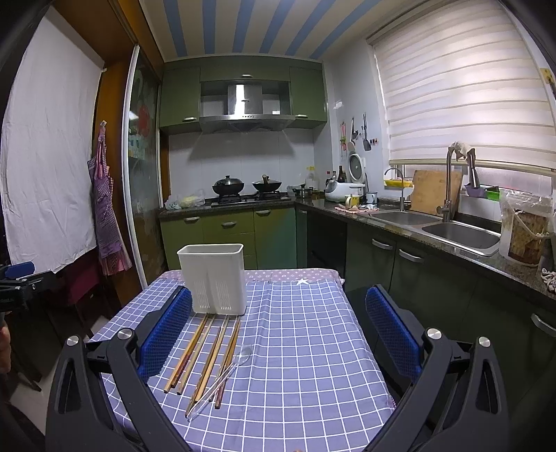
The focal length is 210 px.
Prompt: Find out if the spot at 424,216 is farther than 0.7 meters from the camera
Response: yes

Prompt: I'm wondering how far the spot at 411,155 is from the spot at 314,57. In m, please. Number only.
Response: 1.596

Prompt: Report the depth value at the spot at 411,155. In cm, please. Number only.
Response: 127.7

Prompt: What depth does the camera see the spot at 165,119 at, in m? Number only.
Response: 1.696

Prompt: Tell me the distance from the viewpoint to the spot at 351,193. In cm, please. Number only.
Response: 165.1

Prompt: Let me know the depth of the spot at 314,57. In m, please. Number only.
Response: 1.807

